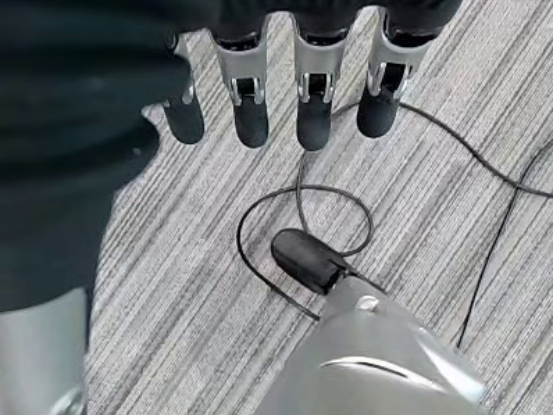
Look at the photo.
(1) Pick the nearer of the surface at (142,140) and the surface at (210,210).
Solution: the surface at (142,140)
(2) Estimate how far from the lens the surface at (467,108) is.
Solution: 609 mm
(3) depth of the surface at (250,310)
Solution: 584 mm
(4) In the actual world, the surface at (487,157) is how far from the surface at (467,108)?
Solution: 71 mm
